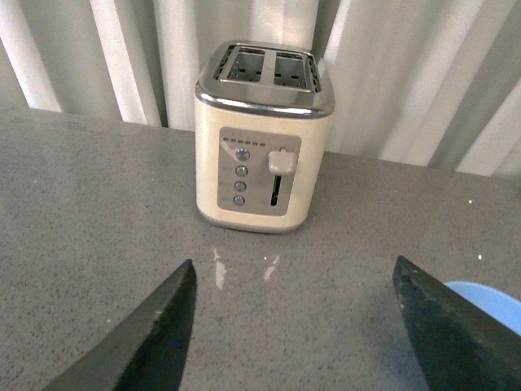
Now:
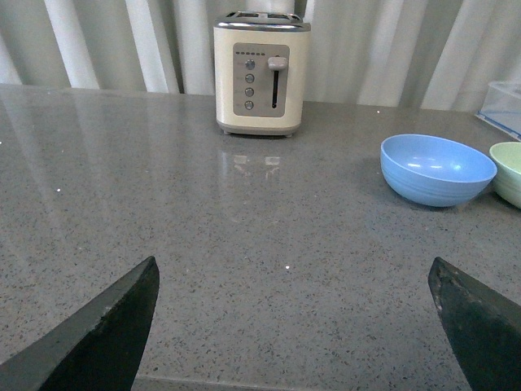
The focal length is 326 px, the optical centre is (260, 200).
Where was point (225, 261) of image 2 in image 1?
out of view
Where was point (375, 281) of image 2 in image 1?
out of view
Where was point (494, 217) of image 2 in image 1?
out of view
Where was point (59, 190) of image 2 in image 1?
out of view
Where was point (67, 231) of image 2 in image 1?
out of view
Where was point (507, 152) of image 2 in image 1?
out of view
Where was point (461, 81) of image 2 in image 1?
[512, 147]
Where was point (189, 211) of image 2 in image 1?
out of view
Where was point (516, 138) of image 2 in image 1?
out of view
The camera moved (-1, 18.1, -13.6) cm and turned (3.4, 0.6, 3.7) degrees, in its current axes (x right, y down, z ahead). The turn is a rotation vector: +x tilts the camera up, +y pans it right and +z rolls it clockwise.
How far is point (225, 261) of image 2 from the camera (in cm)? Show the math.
Same point in image 1: out of view, so can't triangulate
Estimated depth ≈ 31.2 cm
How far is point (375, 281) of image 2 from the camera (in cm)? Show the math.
Same point in image 1: out of view, so can't triangulate
Estimated depth ≈ 29.5 cm
